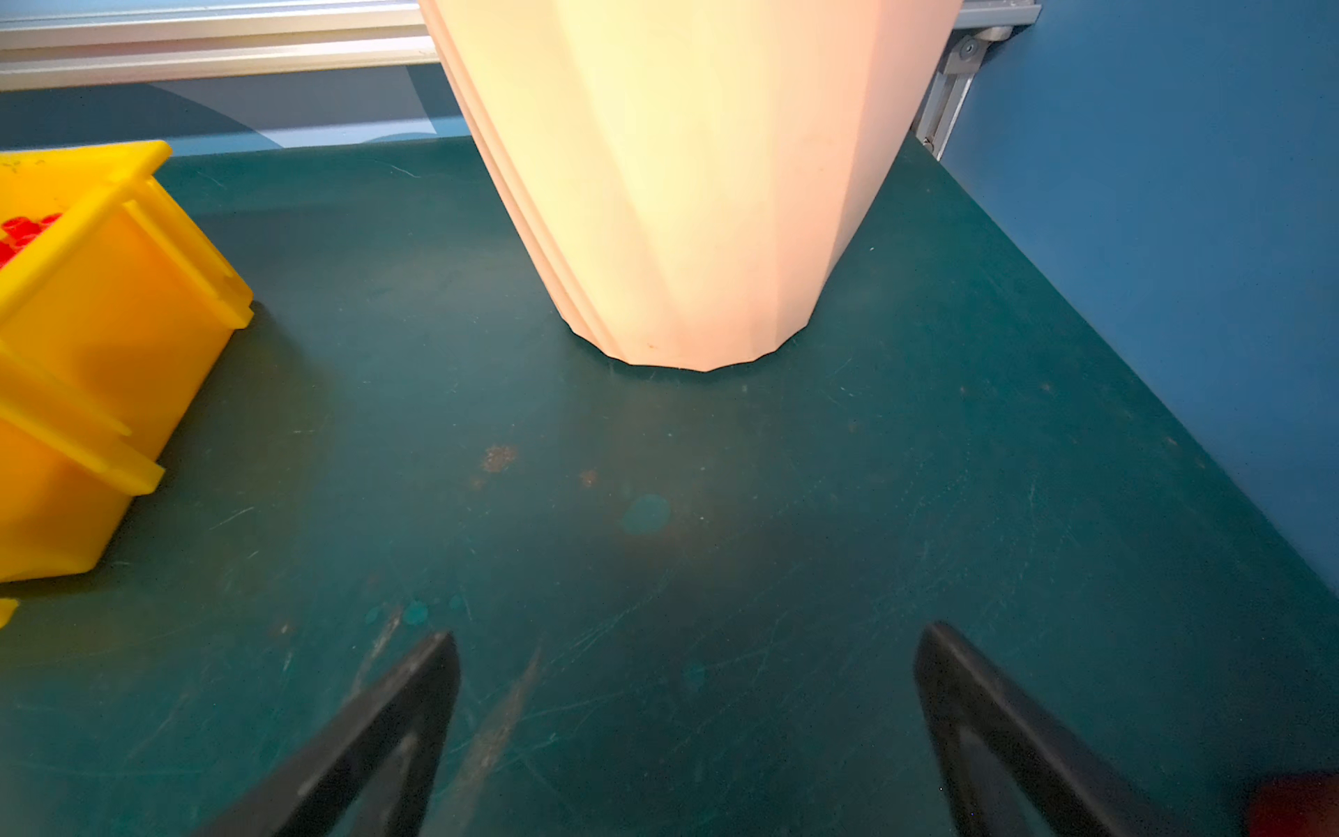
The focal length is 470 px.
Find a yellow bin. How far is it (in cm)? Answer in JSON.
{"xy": [123, 298], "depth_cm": 19.2}
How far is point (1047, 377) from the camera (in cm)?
24.1
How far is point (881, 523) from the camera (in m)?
0.192
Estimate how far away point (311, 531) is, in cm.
18.6
